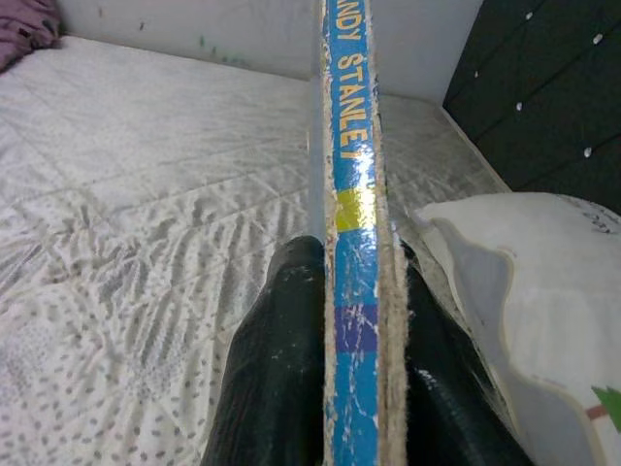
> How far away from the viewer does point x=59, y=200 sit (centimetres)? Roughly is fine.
It's 62 centimetres away.
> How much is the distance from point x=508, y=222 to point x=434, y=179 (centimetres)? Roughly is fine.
It's about 35 centimetres.
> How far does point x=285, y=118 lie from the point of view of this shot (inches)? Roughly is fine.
Looks like 40 inches.
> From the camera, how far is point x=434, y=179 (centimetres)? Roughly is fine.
I'd say 92 centimetres.
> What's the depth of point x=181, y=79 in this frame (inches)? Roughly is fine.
I'd say 43 inches.
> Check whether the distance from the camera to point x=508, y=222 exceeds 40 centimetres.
Yes
